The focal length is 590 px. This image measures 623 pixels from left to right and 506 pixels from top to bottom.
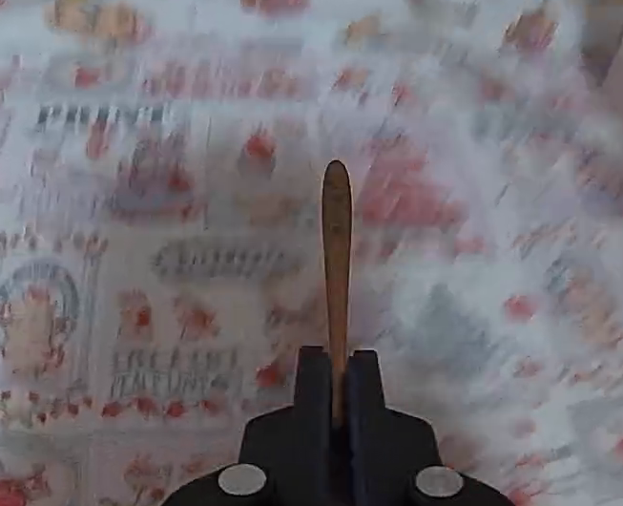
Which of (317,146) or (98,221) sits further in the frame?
(317,146)

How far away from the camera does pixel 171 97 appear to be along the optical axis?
219 mm

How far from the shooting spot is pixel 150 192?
19.0cm

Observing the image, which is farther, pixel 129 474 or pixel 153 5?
pixel 153 5

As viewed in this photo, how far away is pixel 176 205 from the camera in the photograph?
0.187 metres

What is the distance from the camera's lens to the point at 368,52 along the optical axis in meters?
0.254

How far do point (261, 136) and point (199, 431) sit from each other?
11.2 centimetres

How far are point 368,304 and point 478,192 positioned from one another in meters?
0.068

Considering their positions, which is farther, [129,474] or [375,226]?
[375,226]

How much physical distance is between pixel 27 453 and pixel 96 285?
0.178 feet

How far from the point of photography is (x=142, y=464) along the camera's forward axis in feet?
0.447

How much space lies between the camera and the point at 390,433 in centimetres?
9.3

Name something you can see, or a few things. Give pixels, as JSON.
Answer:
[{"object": "small wooden fork", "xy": [335, 246]}]

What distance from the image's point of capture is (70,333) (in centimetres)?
15.5

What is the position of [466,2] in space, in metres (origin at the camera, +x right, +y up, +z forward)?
(0.072, 0.116, 0.249)

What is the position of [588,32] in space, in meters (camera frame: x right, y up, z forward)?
(0.146, 0.115, 0.269)

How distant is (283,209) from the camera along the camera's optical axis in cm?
19.2

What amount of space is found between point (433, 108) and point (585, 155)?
70 millimetres
